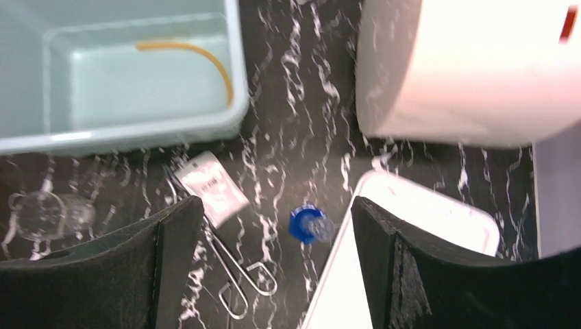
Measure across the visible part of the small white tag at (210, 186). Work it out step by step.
Physical size ≈ 9.8 cm
Opposite edges: (190, 159), (232, 215)
Size in the image = sqrt((232 - 190)^2 + (215 - 159)^2) = 70 px
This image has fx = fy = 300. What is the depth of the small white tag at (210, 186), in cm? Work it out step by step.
Distance = focal length * physical size / size in the image = 300 * 9.8 / 70 = 42.0 cm
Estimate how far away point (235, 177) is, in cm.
43.0
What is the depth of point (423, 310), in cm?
7.3
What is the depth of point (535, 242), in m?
0.432
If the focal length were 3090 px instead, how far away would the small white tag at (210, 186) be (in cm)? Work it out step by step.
Distance = focal length * physical size / size in the image = 3090 * 9.8 / 70 = 432.6 cm
